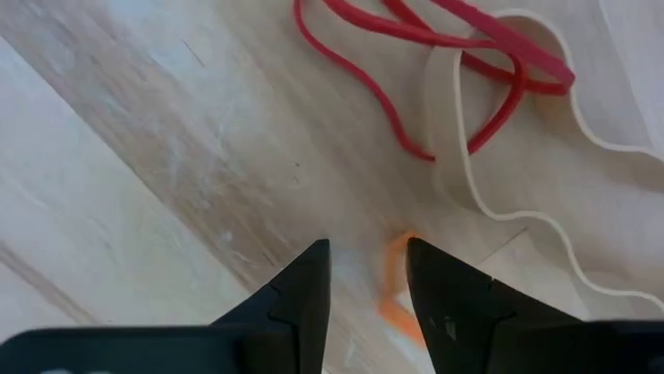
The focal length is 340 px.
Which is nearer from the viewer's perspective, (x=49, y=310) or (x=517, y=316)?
(x=517, y=316)

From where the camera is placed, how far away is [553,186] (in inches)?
4.33

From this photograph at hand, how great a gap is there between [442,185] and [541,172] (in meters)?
0.034

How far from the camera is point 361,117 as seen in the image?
0.099 metres

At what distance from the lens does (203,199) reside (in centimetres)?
9.8

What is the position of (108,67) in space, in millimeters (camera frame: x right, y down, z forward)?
(-59, -32, 87)

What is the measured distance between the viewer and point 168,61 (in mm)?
88

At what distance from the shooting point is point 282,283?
0.074 meters

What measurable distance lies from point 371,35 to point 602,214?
9.8 cm

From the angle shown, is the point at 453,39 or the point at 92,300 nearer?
the point at 453,39

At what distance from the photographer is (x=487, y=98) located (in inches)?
3.98

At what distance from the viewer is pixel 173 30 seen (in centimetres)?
8.6

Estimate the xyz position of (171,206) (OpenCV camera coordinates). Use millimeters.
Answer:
(-47, 4, 97)

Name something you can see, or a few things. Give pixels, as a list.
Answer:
- tan band (498, 165)
- red band (436, 42)
- orange rubber band (395, 293)

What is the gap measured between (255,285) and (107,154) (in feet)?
0.187

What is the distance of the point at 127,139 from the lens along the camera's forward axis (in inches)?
3.60

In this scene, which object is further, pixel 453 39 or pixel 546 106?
pixel 546 106
